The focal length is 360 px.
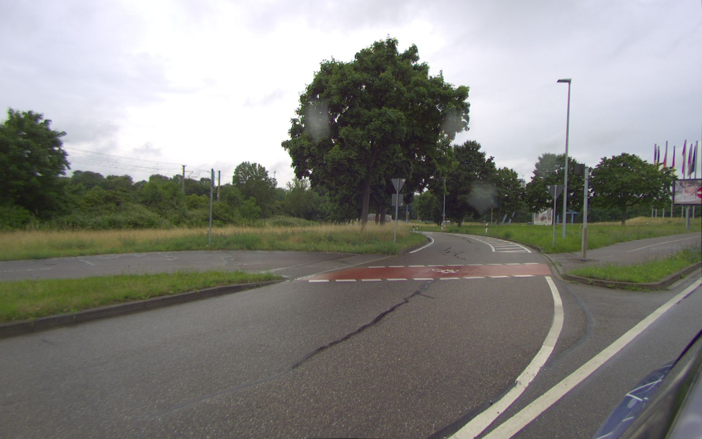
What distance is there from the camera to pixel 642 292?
284 inches

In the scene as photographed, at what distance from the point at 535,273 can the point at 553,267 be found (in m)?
1.80

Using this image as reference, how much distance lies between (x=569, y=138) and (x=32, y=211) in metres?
48.0

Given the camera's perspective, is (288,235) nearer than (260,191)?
Yes

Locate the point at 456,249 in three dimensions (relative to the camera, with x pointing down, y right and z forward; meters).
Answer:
(1.66, 5.56, 18.34)

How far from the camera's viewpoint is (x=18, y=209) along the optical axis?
33504 millimetres

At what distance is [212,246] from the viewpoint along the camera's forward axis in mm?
14168

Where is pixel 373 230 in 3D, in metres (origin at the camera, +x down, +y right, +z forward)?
(0.95, 1.75, 23.72)

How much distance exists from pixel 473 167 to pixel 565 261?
51.2 metres

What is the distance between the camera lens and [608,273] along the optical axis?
27.4 ft

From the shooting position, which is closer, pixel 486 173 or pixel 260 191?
pixel 486 173

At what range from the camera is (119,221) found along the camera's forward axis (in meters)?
41.2

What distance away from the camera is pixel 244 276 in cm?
855

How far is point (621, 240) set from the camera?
20234mm

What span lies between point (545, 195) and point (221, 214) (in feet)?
189

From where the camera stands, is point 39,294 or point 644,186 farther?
point 644,186

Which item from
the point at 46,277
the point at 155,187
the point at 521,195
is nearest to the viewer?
the point at 46,277

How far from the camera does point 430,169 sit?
103ft

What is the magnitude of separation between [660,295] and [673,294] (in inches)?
12.2

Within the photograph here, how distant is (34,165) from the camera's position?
33.3 meters

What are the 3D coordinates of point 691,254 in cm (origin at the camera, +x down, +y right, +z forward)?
(127, 1175, 1234)

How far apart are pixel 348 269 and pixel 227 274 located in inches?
147

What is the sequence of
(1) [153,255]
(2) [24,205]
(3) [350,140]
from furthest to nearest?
(2) [24,205]
(3) [350,140]
(1) [153,255]
